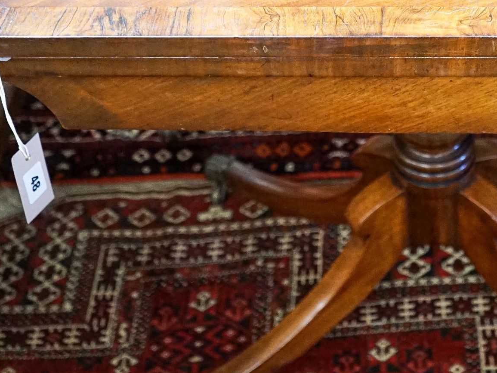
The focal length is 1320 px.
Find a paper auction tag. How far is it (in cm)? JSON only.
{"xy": [32, 178], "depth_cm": 115.6}
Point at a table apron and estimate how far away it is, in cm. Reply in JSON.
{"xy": [437, 107], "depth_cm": 110.7}
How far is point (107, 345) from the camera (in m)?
1.556
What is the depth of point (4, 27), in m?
1.047
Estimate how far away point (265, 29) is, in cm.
104.9
